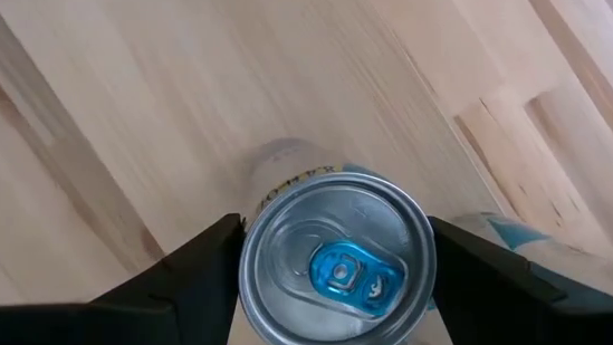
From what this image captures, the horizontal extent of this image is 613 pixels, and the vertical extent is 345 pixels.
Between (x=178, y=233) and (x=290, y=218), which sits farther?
(x=178, y=233)

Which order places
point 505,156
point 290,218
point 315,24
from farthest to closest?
point 505,156, point 315,24, point 290,218

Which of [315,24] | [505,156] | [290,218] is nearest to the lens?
[290,218]

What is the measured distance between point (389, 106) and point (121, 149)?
169mm

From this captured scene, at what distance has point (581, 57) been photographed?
25.7cm

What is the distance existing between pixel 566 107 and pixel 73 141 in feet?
1.206

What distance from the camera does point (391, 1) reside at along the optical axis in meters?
0.255

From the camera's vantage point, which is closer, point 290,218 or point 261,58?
point 290,218

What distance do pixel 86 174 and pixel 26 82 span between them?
3.18 inches

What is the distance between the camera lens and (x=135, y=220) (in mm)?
276

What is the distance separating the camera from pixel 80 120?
224 millimetres

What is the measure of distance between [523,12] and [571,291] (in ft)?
0.846

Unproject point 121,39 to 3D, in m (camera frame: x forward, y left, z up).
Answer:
(0.218, 0.113, 0.081)

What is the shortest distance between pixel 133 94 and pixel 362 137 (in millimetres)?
144

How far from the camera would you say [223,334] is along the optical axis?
8.5 centimetres

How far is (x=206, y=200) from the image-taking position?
0.751 ft

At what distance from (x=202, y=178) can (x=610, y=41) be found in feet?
0.988

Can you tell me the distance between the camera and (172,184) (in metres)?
0.228

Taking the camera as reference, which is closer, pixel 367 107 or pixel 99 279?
pixel 367 107

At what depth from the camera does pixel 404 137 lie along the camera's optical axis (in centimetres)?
22.2

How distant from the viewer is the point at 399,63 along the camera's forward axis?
0.218m

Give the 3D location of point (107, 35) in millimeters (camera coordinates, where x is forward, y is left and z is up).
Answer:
(218, 121, 84)

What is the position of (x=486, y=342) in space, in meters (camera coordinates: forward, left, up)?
(0.075, -0.038, -0.036)
